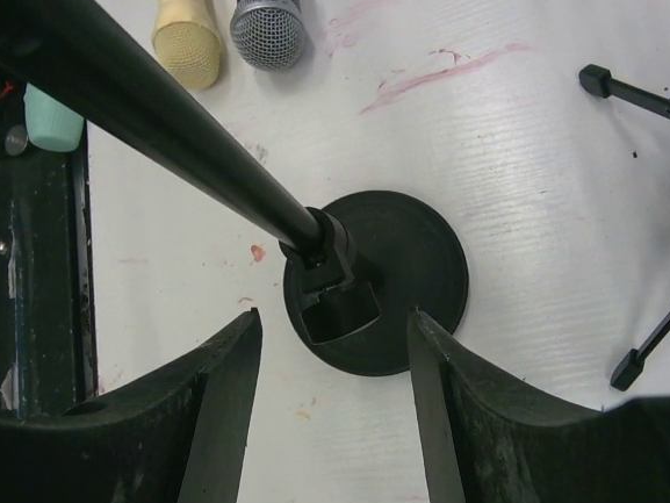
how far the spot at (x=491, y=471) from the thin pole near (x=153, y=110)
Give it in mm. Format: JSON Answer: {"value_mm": 69}
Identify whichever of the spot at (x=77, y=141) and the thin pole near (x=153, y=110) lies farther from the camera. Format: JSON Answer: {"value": "spot at (x=77, y=141)"}
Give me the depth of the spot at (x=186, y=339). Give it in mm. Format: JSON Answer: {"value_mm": 346}
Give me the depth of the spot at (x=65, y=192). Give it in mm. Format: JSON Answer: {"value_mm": 415}
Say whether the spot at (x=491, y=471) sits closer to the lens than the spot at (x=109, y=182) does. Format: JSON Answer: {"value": true}
